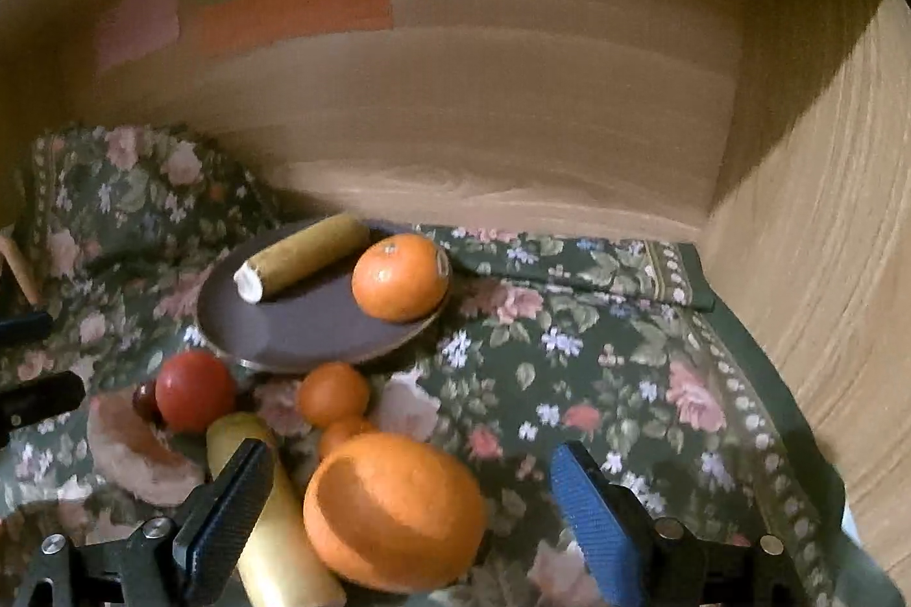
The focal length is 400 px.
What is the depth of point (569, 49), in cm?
24.7
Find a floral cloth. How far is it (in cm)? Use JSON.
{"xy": [584, 380], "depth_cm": 23.3}
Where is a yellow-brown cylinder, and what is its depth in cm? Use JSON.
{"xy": [305, 256], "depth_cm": 28.7}
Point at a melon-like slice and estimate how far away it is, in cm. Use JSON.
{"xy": [137, 451], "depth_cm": 17.4}
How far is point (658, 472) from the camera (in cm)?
17.8
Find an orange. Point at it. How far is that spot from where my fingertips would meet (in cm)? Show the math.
Where the fingertips would meet: at (413, 452), depth: about 12.9 cm
Orange: at (398, 277), depth: about 23.5 cm
Forward = object depth - fingertip depth = 23.5 - 12.9 = 10.6 cm
Right of the fingertips: about -0.8 cm
Down from the fingertips: about -7.5 cm
Straight-line distance = sqrt(forward^2 + right^2 + down^2) = sqrt(10.6^2 + (-0.8)^2 + (-7.5)^2) = 13.0 cm
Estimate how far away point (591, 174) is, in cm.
31.8
